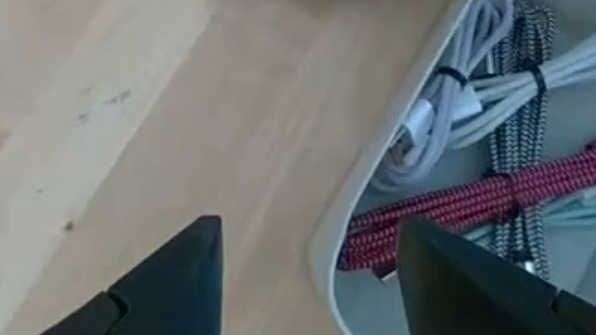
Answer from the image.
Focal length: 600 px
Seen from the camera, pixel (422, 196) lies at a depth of 27 centimetres.
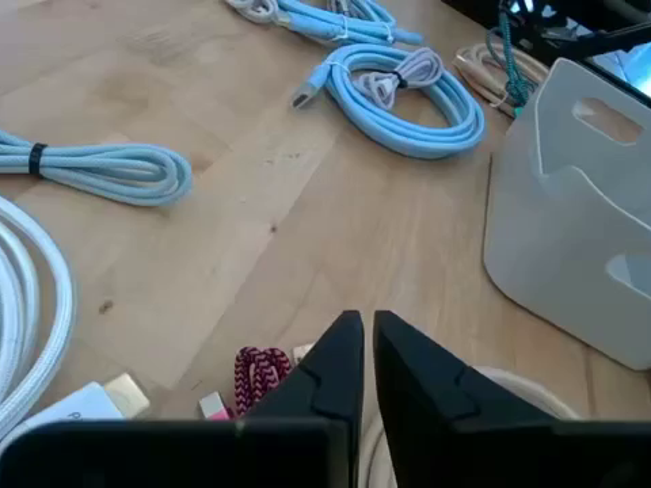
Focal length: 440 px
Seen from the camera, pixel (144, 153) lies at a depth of 19 centimetres.
